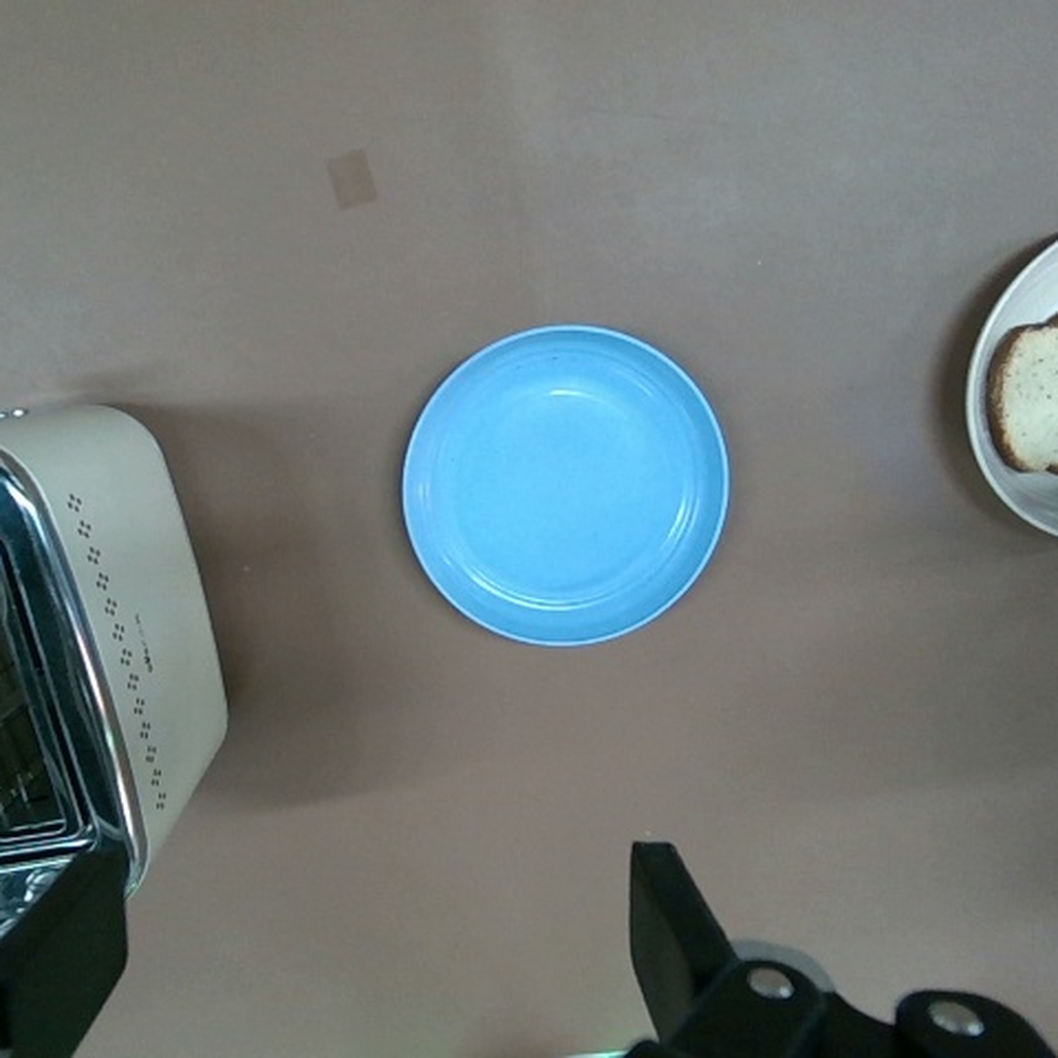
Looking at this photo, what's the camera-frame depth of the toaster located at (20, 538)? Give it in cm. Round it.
37
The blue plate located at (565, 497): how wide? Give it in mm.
199
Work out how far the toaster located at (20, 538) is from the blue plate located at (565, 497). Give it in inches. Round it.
12
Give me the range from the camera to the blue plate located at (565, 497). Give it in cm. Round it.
54
